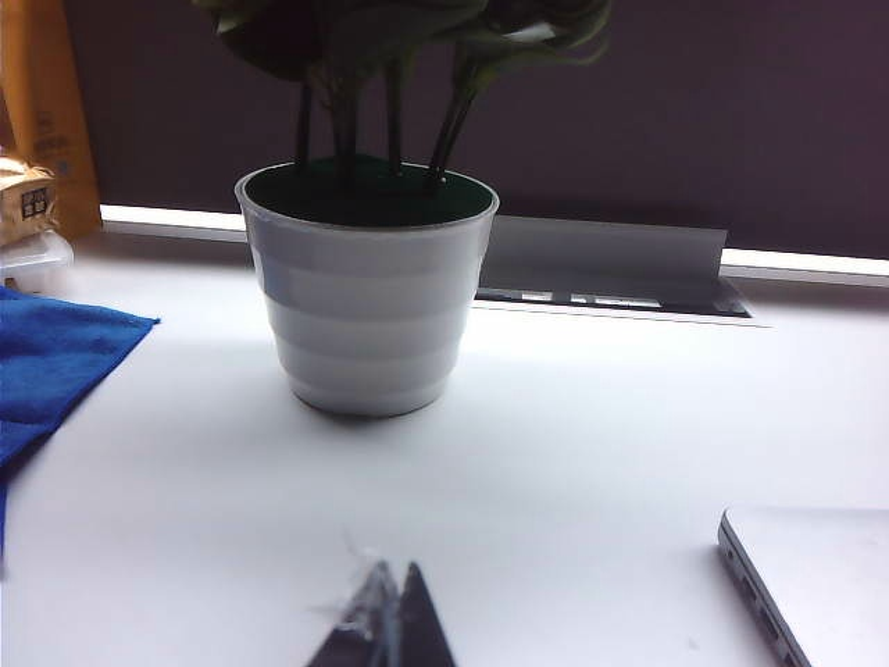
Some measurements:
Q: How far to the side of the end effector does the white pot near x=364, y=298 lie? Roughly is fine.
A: Left by 4 centimetres.
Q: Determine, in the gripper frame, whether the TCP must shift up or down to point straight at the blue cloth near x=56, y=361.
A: Down.
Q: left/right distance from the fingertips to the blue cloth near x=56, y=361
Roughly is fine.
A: Left by 26 centimetres.
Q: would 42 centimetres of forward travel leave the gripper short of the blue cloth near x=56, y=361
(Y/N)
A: N.
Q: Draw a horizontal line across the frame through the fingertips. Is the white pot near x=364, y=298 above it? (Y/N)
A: Y.
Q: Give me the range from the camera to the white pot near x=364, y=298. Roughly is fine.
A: 35 centimetres.
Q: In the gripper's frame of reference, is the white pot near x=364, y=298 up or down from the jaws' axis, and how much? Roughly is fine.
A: Down by 7 centimetres.
